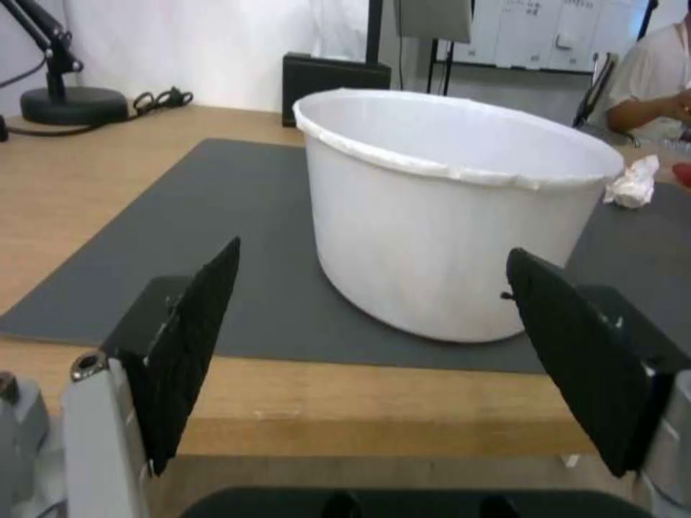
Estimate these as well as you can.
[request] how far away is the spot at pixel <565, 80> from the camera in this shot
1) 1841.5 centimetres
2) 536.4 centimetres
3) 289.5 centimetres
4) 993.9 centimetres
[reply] 3
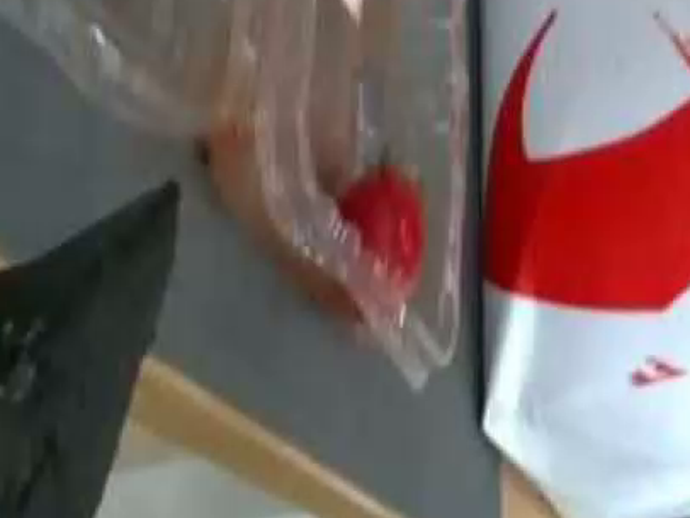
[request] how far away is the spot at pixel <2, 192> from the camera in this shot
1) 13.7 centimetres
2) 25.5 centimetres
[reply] 1
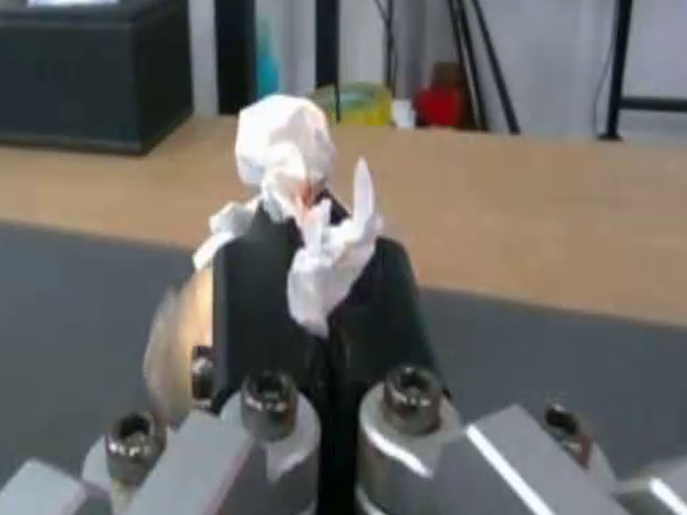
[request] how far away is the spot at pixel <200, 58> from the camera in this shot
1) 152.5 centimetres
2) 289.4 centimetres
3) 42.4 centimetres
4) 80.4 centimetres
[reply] 4
